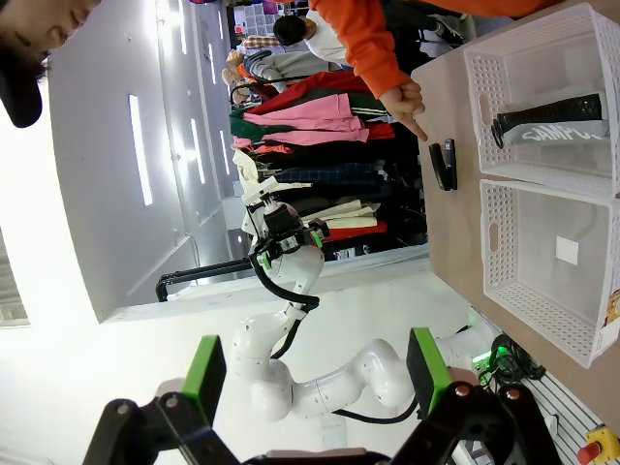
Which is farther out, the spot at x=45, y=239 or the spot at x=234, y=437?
spot at x=234, y=437
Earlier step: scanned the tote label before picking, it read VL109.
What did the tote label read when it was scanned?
VL109
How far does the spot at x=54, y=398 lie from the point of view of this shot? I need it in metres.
2.10
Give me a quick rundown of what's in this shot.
A sideways view of a workspace with a white robot arm, a table holding two white perforated baskets and small black items, a hand in an orange sleeve pointing at the items, a rack of clothes and people in the background.
